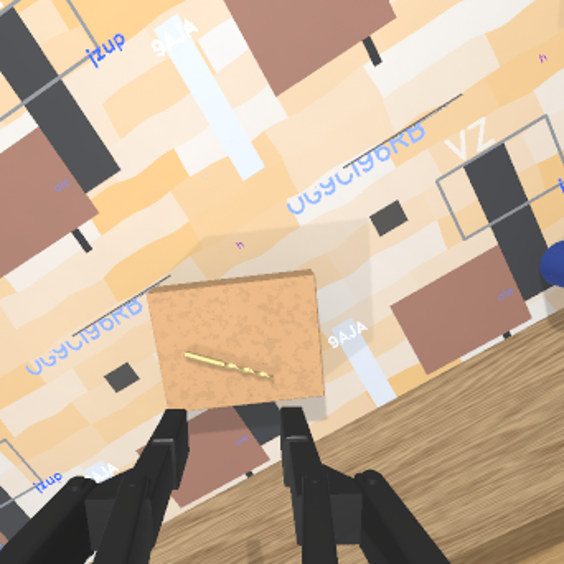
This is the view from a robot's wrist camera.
Operator: Distance from camera to the box near [238, 335]: does it exceed 30 centimetres? Return a boolean.
Robot: False
Operator: what is distance of the spot at pixel [111, 73] to the camera
[centimeters]
Robot: 23.4 centimetres
Operator: Is the spot at pixel [454, 206] more in the foreground than the spot at pixel [559, 515]? Return a boolean.
Robot: True
Operator: Depth estimate for the spot at pixel [132, 378], please. [centimeters]
Robot: 26.8 centimetres
Operator: How much further from the camera does the spot at pixel [390, 332] appear to be than the spot at pixel [119, 68], in centimeters?
Robot: 3.9 centimetres
Operator: Distance of the spot at pixel [187, 91] from the lens, in centimeters?
Robot: 23.9 centimetres
